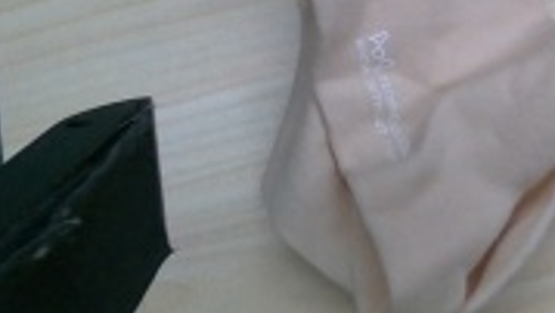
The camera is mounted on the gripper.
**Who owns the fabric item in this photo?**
Can't tell from the photo.

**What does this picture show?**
A blurry close-up shows a pale pinkish-beige piece of fabric with small white lettering lying on a light wood-grain surface, with a dark angular object at the left.

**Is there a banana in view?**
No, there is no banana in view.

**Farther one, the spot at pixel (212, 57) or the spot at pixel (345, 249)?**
spot at pixel (212, 57)

